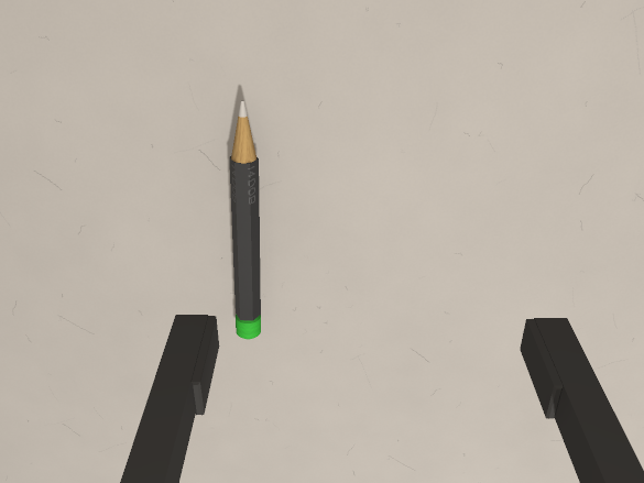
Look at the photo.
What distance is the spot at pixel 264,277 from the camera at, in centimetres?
Roughly 26.8cm.
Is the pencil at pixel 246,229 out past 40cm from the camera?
No.
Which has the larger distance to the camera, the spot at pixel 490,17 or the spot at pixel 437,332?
The spot at pixel 437,332.
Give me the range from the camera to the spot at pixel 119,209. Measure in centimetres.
Roughly 25.4cm.
